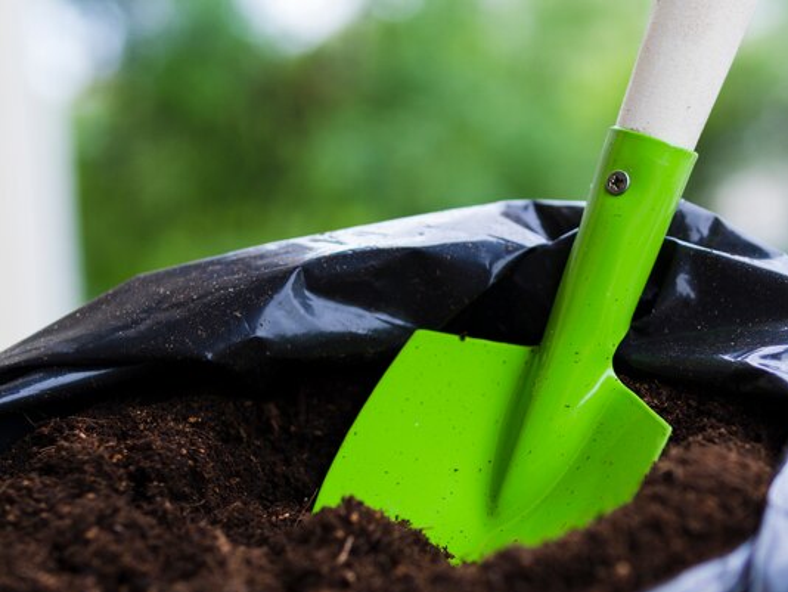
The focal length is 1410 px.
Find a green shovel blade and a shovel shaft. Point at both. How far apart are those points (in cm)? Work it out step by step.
Green shovel blade: pixel (527, 400), depth ≈ 45.4 cm
Shovel shaft: pixel (591, 316), depth ≈ 44.4 cm
Gap in the image plane ≈ 3.3 cm
Depth gap = 45.4 − 44.4 = 1.0 cm
Distance = √(gap in the image plane² + depth gap²) = √(3.3² + 1.0²) = 3.4 cm
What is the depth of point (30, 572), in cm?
35.7
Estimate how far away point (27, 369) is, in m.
0.43
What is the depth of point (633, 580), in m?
0.34
